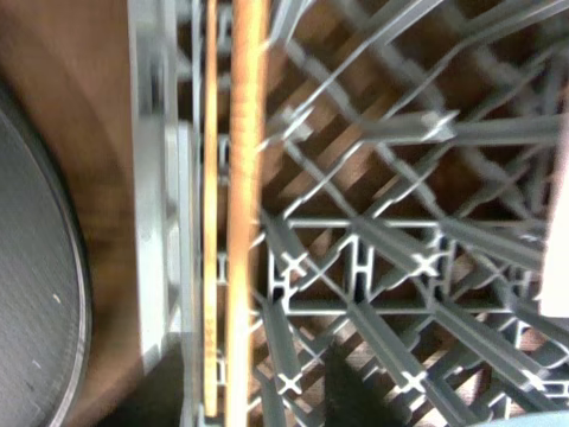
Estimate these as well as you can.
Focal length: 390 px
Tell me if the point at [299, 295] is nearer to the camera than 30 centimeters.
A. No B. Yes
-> B.
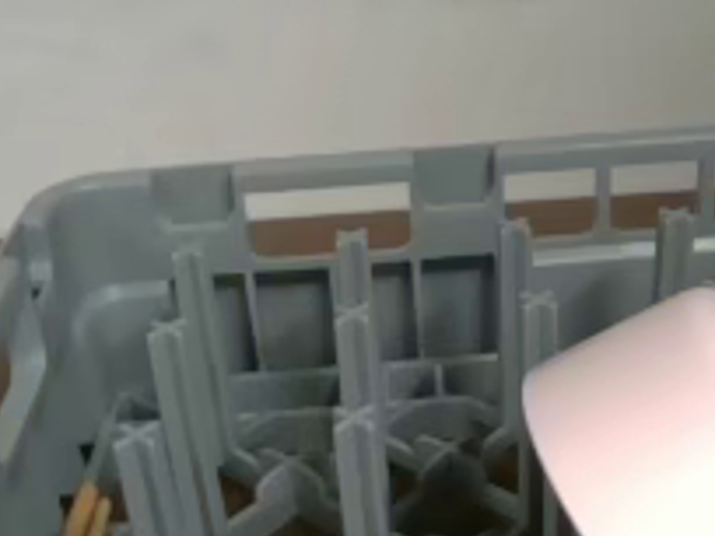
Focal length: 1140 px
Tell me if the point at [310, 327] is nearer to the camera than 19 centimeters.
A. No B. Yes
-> A.
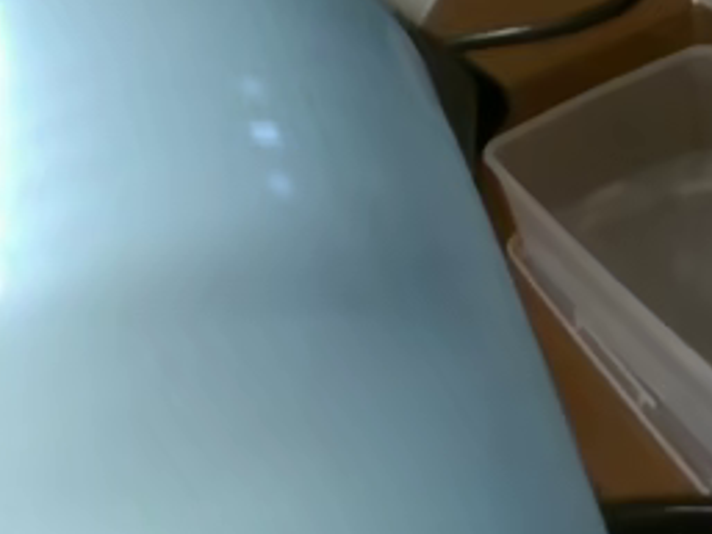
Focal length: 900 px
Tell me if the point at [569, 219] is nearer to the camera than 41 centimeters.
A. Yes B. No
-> B.
